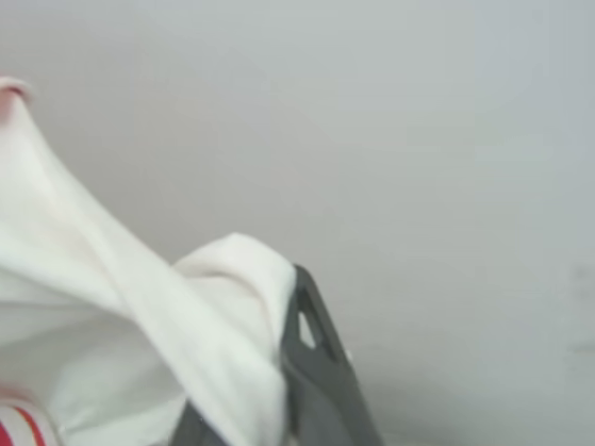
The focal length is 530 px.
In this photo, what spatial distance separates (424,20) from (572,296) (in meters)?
0.32

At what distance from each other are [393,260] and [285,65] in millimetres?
210

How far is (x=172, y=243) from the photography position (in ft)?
1.58

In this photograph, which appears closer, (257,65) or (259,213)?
(257,65)

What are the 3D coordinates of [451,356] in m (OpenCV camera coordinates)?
(0.171, 0.147, 0.578)

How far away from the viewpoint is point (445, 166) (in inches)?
17.22

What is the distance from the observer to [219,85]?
39.7cm

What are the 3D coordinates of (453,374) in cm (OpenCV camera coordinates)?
(17.9, 17.3, 59.6)

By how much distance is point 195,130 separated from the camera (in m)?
0.42

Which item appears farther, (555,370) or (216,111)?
(555,370)

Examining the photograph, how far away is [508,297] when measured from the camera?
52.2 cm

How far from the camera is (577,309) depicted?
531 millimetres

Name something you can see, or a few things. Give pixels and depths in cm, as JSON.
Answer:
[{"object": "plain pale wall", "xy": [547, 33], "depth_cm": 37.5}]

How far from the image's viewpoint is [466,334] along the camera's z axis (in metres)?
0.56

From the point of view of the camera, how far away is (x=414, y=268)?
50.2 cm

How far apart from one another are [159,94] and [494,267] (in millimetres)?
341

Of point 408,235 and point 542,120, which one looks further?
point 408,235

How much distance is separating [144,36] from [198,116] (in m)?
0.07
